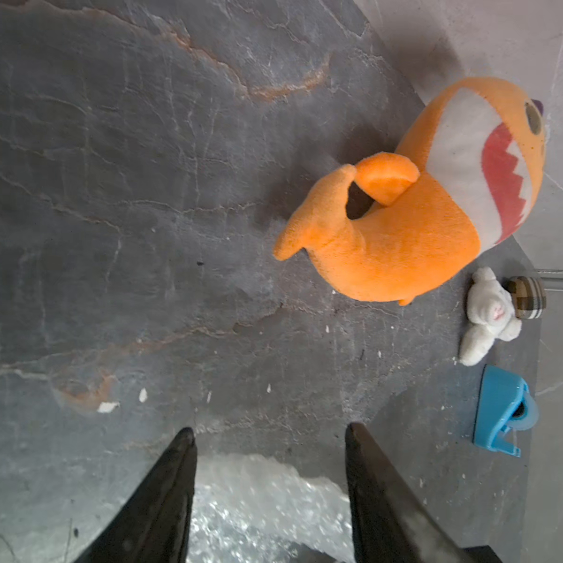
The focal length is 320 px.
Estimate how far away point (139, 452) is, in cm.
13.6
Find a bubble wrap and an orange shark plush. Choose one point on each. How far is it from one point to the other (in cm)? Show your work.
Bubble wrap: at (262, 498), depth ≈ 17.9 cm
Orange shark plush: at (416, 214), depth ≈ 18.7 cm
Difference across the image ≈ 17.8 cm
Depth difference = 18.7 - 17.9 = 0.8 cm
Straight-line distance = √(difference across the image² + depth difference²) = √(17.8² + 0.8²) = 17.8 cm
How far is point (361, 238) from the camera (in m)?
0.17
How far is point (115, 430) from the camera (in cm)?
12.9
